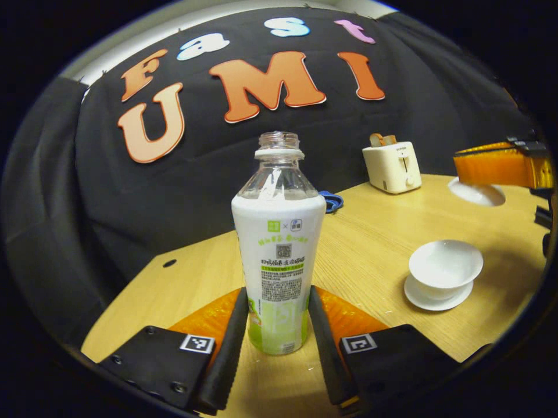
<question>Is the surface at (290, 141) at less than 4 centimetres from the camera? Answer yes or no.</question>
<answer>No</answer>
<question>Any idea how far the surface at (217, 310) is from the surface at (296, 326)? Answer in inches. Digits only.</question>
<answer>2.5</answer>
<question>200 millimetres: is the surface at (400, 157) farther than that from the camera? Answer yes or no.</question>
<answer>Yes</answer>
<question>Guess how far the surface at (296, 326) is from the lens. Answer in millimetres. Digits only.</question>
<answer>118</answer>
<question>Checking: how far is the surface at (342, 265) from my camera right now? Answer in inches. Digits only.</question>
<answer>10.8</answer>
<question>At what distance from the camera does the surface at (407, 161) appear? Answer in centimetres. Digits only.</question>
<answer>42.9</answer>
